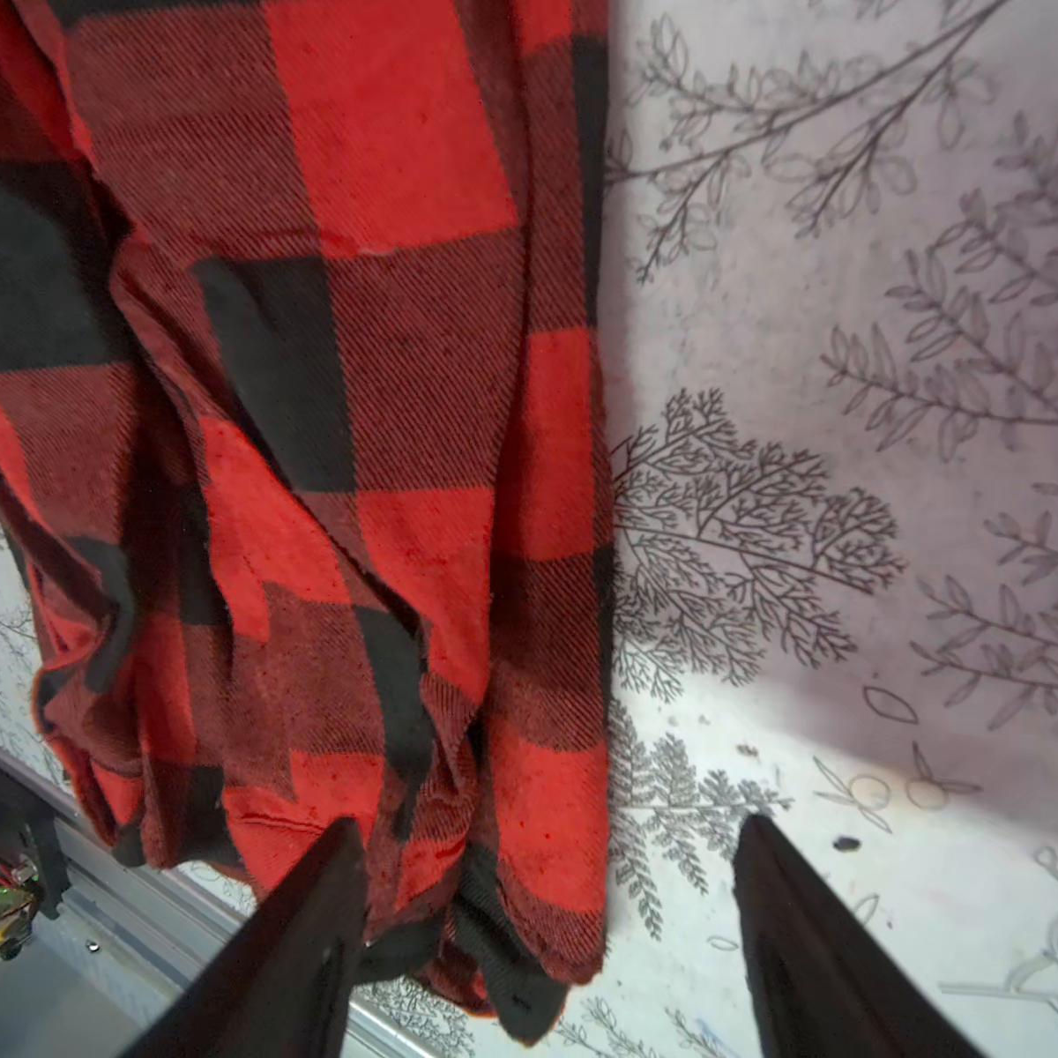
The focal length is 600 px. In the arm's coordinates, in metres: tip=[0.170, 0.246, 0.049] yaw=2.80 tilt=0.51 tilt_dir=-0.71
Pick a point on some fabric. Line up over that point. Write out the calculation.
Fabric: pixel (234, 233)
Where the gripper would land: (614, 743)
Gap right in the image ≈ -0.062 m
Gap up in the image ≈ 0.089 m
Image right, in the arm's axes = (cos(yaw), sin(yaw)) = (cos(2.80), sin(2.80)) = (-0.942, 0.335)
Image up, in the arm's axes = (-sin(yaw), cos(yaw)) = (-0.335, -0.942)
Move = gap right × image right + gap up × image up = -0.062 × (-0.942, 0.335) + 0.089 × (-0.335, -0.942) = (0.029, -0.105) m
Goal = tip + move = (0.170, 0.246) + (0.029, -0.105) = (0.199, 0.141) m
Length of the move = √(0.029² + (-0.105)²) = 0.109 m
Lined up to begin with (within 0.02 m)? 0.109 ≥ 0.02, so no
